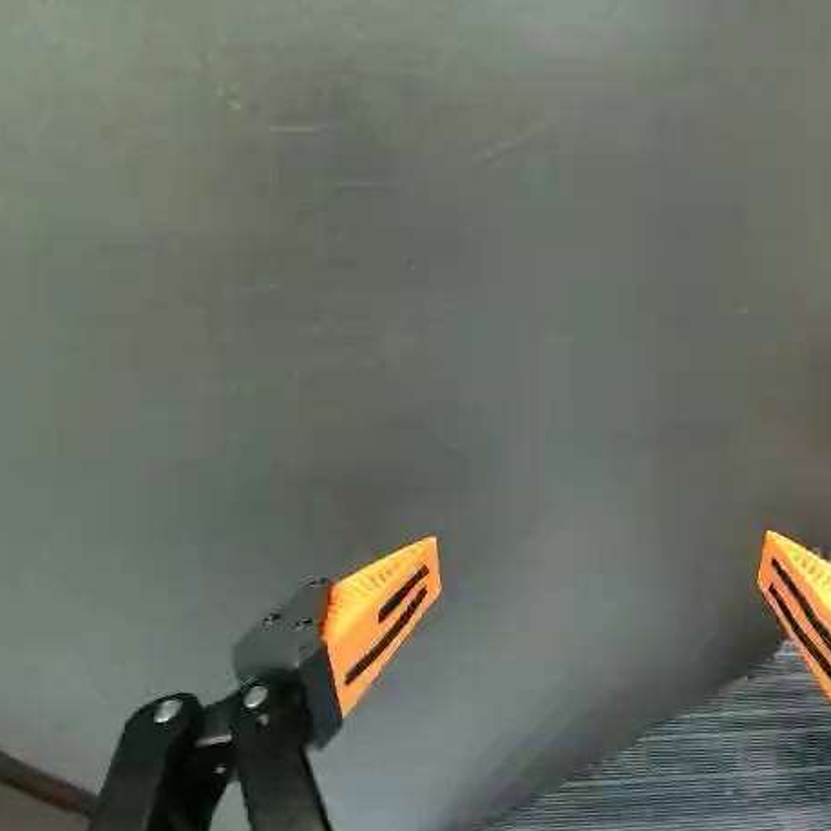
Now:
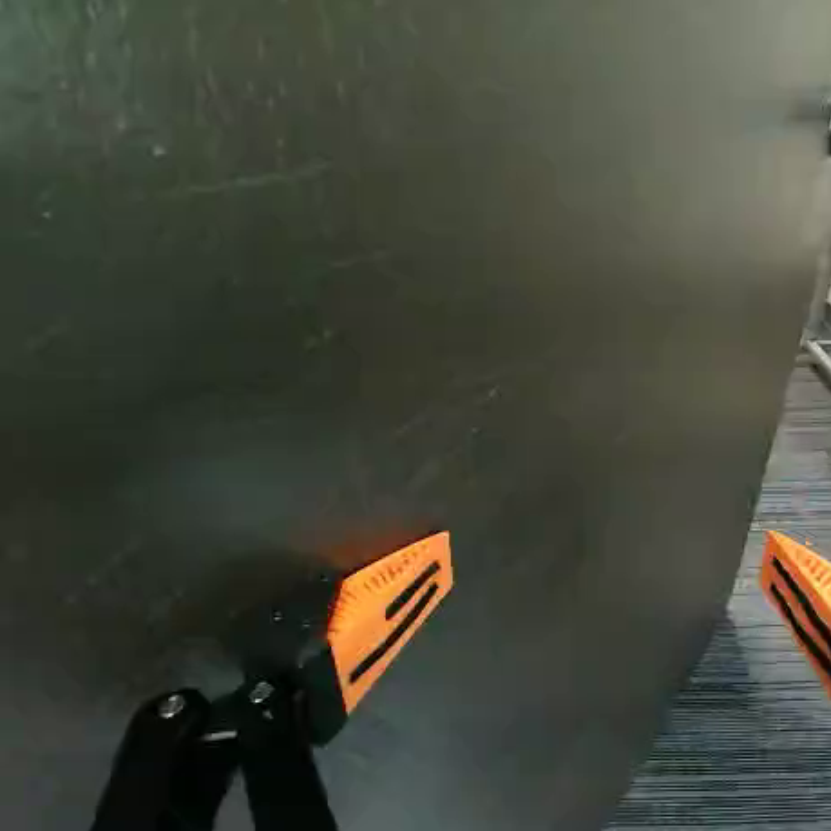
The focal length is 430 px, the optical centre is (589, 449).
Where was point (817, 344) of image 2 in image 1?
hidden
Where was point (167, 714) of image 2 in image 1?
on the gripper
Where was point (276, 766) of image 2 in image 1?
on the gripper
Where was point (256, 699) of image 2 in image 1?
on the gripper
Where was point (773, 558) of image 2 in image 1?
on the gripper
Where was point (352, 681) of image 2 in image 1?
on the gripper
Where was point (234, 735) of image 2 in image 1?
on the gripper
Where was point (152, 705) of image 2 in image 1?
on the gripper
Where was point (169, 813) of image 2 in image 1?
on the gripper
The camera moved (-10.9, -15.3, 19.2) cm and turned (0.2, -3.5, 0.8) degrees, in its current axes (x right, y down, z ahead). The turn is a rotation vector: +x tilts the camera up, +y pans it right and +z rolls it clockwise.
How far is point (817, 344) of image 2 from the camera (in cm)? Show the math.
Same point in image 1: hidden, so can't triangulate
Depth ≈ 191.7 cm
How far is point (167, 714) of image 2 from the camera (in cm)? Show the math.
Same point in image 1: it moves with the camera, so can't triangulate
Depth ≈ 10.0 cm
